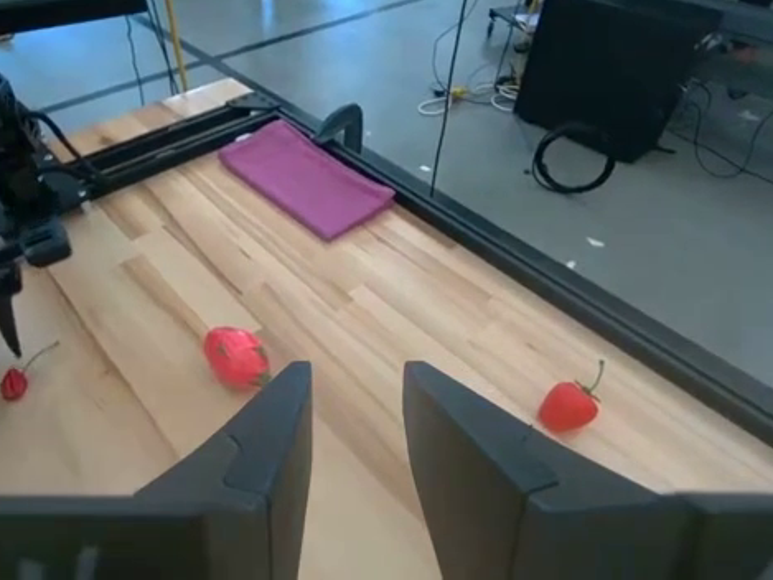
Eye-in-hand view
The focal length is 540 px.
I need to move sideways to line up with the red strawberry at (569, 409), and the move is 20.3 centimeters right.
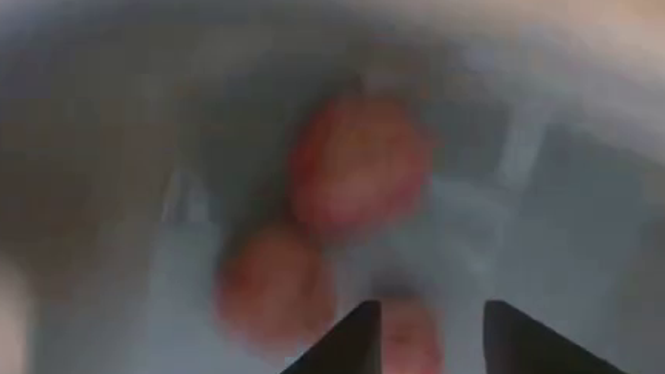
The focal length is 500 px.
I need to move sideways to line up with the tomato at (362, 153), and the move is 1.7 centimeters left.
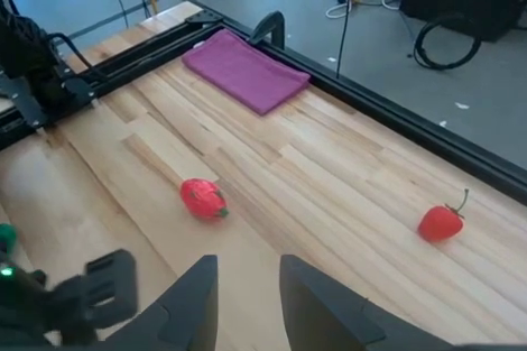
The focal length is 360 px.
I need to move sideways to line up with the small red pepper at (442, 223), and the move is 24.9 centimeters right.
